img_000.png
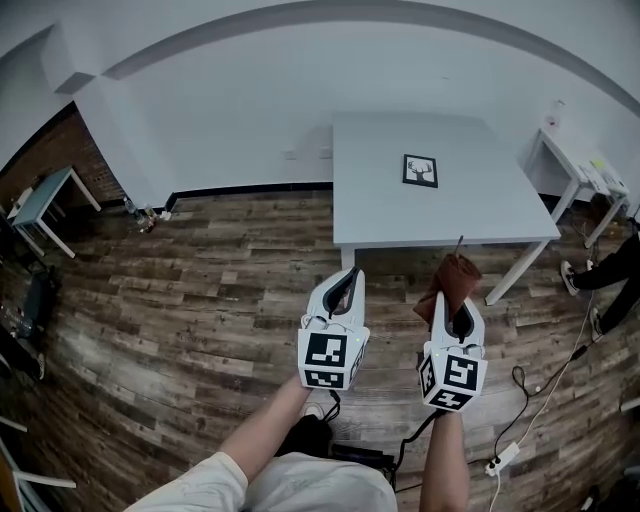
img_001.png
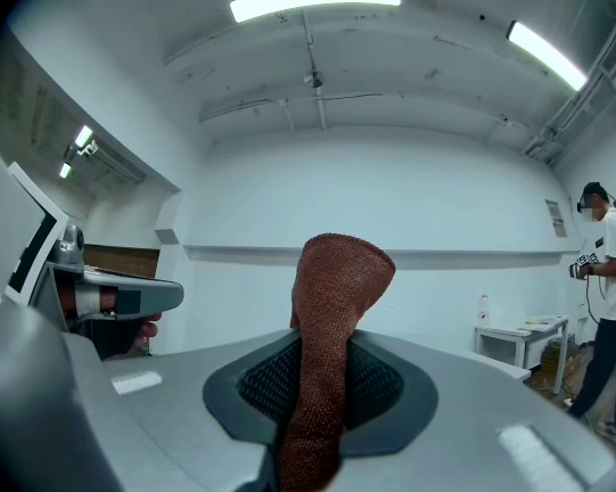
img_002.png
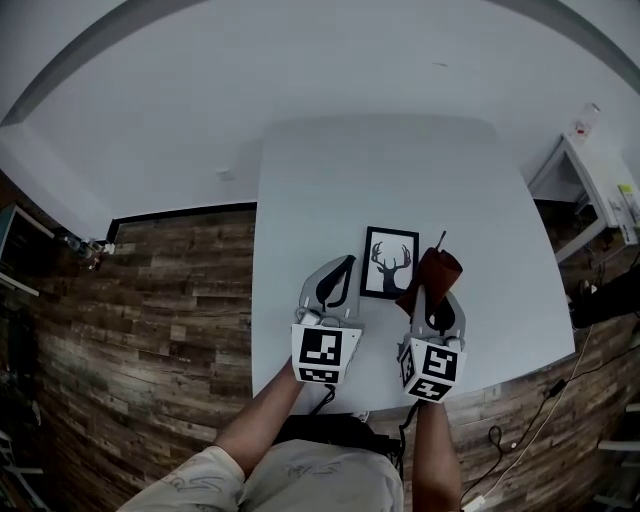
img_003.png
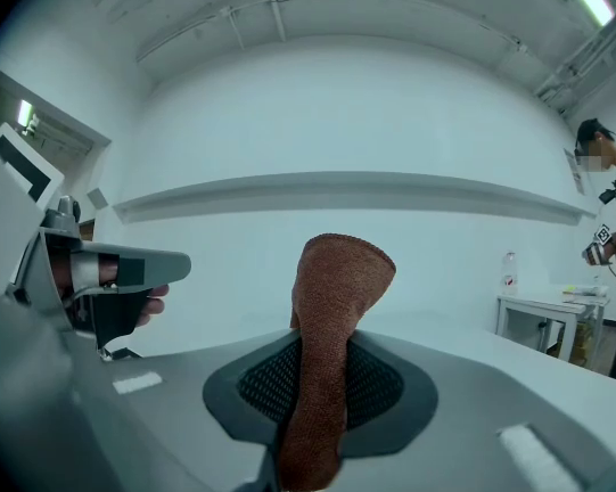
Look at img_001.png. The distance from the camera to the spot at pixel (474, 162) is 1.33 m.
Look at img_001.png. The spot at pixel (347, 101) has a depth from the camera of 1.52 m.
